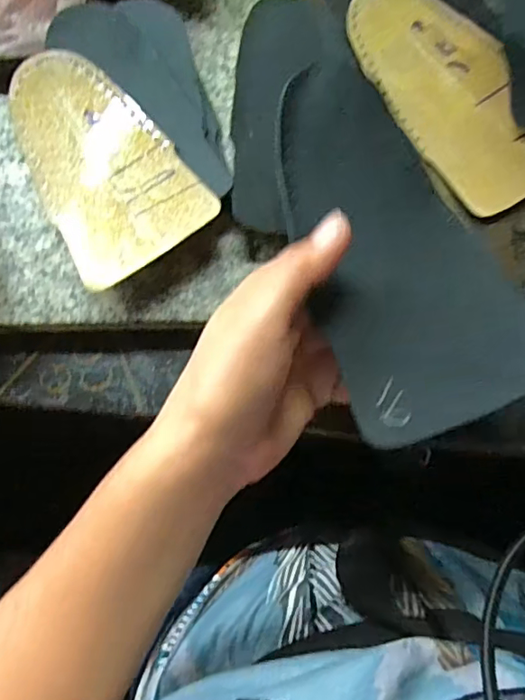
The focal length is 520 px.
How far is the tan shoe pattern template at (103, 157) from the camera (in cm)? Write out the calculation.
Opposite edges: (25, 59), (164, 254)
Real size ≈ 13.5 cm
Size in the image = √((164 - 25)² + (254 - 59)²) = 239 px
Distance = focal length · real size / size in the image = 520 · 13.5 / 239 = 29.4 cm
